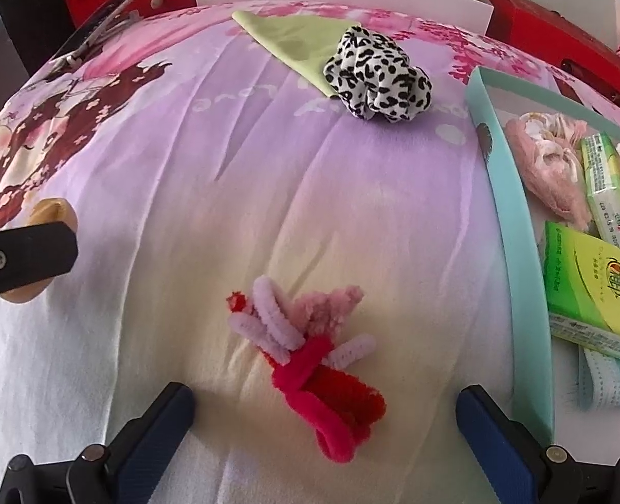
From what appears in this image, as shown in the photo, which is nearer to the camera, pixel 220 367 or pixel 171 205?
pixel 220 367

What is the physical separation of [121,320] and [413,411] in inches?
4.69

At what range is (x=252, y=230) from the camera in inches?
5.13

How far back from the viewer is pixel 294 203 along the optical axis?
13.7 cm

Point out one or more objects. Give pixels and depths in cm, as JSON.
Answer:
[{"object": "black-and-white spotted scrunchie", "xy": [378, 78], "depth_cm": 12.6}, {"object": "teal tray", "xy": [516, 240], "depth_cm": 11.0}, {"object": "green cloth", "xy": [300, 39], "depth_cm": 22.3}]

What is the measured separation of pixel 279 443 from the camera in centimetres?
9.0

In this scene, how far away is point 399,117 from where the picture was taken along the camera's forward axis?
14.0 centimetres

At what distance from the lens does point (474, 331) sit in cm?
10.7

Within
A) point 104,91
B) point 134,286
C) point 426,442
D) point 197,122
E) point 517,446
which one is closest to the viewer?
point 517,446

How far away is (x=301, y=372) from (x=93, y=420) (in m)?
0.09

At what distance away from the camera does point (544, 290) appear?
84 mm

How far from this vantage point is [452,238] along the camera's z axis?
127 millimetres

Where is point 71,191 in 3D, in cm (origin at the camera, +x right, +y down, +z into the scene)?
(-14.5, -4.3, 15.1)

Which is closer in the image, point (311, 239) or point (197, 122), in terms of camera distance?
point (311, 239)

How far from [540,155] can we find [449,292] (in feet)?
0.28

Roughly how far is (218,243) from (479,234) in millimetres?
114

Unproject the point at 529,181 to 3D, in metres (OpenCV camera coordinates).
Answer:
(0.106, -0.039, 0.126)

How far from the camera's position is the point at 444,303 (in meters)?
0.11
